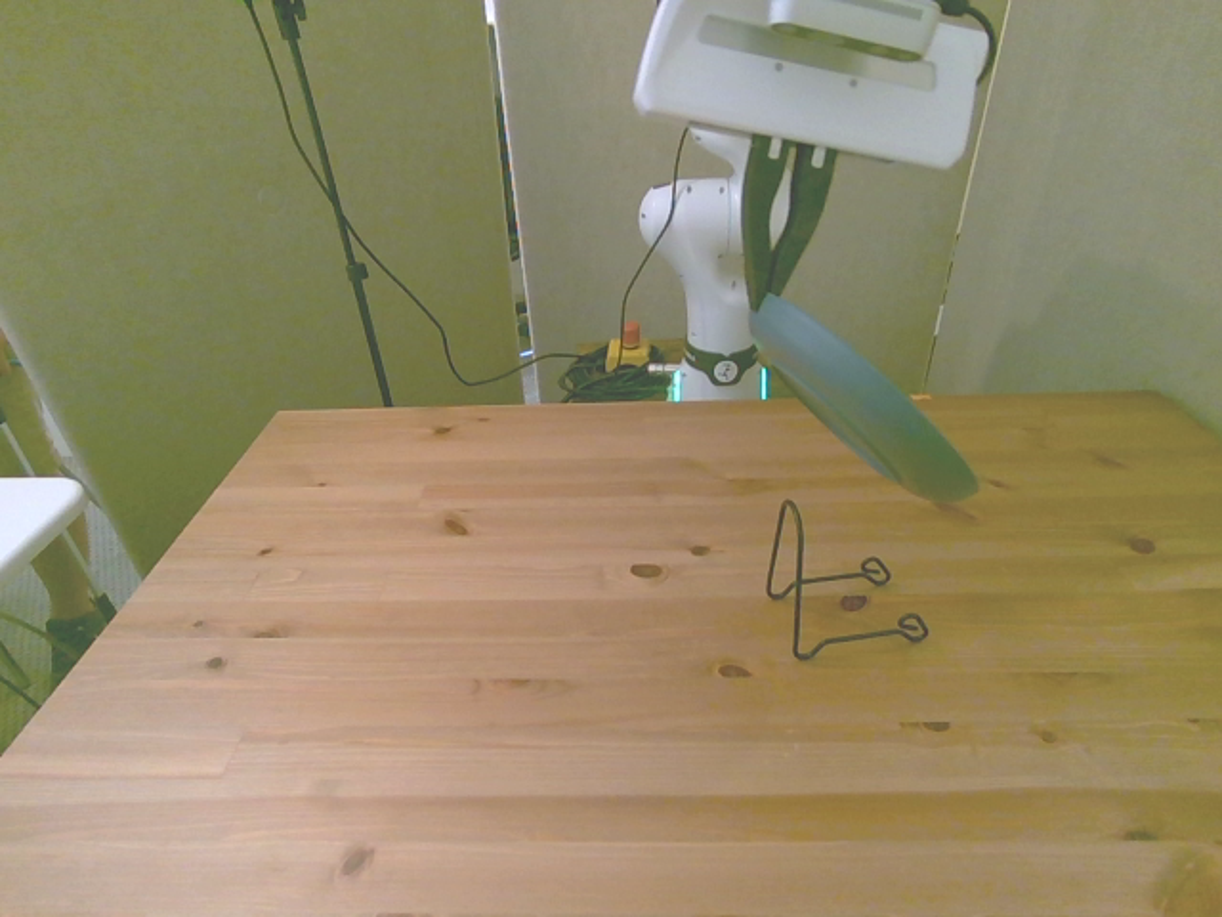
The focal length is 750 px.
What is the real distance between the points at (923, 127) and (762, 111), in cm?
9.4
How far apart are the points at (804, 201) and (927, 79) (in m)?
0.091
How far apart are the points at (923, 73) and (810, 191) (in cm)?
8.7
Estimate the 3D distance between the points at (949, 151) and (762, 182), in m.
0.109
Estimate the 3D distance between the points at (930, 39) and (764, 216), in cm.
12.8
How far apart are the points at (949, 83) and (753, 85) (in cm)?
11.3
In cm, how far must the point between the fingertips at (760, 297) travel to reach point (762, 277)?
1.6
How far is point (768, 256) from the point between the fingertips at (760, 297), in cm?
2.7
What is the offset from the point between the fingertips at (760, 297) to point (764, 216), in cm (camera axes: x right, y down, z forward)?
-0.2, -4.3, -2.4
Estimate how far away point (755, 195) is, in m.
0.441
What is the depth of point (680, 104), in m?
0.419
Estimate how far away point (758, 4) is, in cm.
40.5
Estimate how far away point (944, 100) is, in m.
0.426
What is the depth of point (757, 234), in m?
0.446
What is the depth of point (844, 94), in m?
0.421
